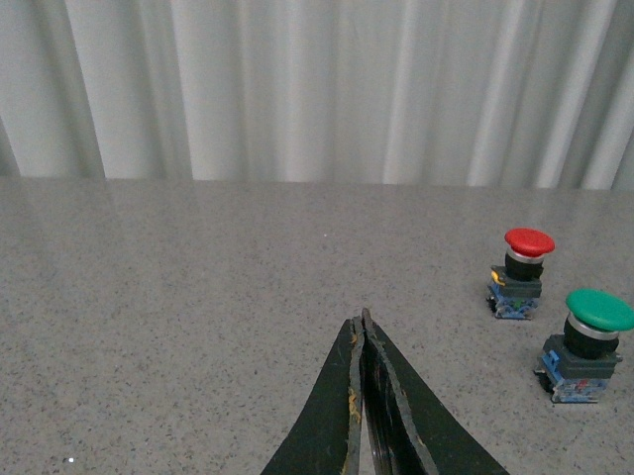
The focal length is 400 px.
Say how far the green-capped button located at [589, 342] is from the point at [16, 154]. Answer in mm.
805
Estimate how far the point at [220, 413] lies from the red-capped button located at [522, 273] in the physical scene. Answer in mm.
258
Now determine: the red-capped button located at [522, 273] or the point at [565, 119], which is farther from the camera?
point at [565, 119]
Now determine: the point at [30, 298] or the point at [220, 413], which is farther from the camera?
point at [30, 298]
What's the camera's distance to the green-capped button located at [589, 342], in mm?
243
